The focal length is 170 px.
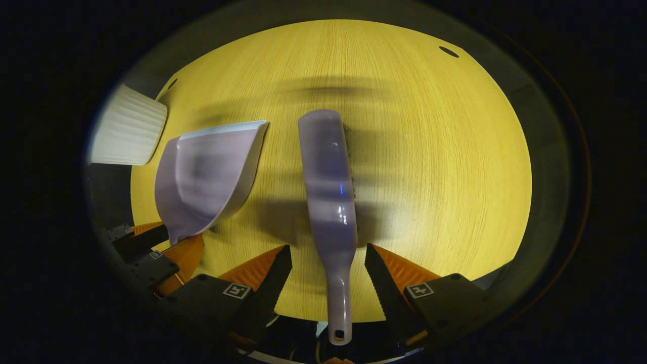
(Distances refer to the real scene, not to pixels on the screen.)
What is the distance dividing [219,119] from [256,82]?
3.17 inches

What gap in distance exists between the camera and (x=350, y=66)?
0.527 ft

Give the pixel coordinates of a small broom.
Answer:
[326, 172]

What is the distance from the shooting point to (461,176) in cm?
14.0

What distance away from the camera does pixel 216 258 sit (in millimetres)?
172

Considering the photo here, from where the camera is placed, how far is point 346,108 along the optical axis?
158 mm

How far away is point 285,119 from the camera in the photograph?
0.536ft

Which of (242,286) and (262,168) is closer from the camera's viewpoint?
(242,286)

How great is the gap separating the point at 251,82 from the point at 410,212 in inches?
11.21

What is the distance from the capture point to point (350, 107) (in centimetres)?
15.7

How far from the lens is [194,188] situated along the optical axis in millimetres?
173

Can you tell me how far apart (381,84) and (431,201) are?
16.8 centimetres

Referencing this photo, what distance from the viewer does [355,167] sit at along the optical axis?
0.155m

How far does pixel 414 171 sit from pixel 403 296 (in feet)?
0.429

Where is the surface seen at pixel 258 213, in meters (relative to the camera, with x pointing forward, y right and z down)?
(0.164, -0.072, 0.034)

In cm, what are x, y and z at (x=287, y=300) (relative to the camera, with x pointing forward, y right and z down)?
(16.1, -4.9, 17.3)

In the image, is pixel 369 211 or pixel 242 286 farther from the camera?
pixel 369 211
